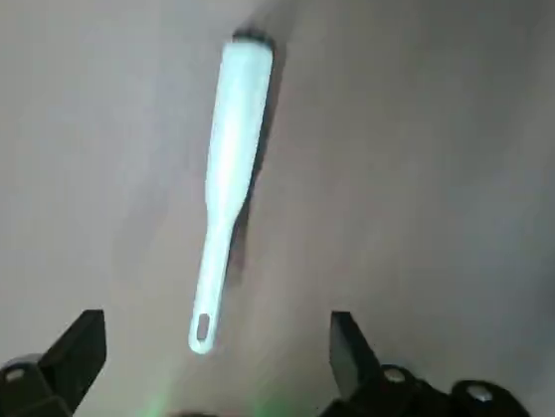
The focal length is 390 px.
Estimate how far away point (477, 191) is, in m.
0.37
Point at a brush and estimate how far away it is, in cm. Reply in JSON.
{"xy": [234, 146], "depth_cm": 31.8}
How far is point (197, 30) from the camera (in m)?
0.32
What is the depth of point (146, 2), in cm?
31.6
